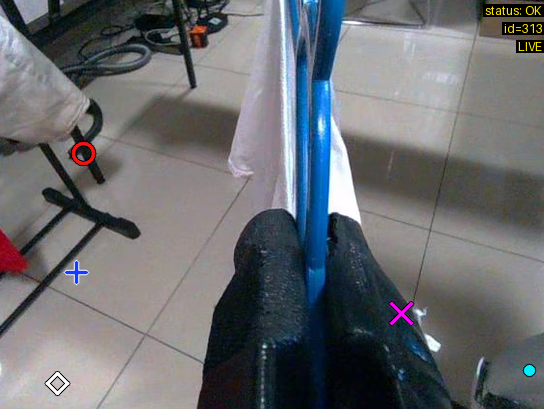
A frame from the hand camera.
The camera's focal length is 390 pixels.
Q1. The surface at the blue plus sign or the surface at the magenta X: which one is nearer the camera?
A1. The surface at the magenta X

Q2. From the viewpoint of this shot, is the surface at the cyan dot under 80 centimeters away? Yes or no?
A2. Yes

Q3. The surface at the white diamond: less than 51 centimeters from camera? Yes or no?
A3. No

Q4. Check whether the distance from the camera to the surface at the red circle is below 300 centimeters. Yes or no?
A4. Yes

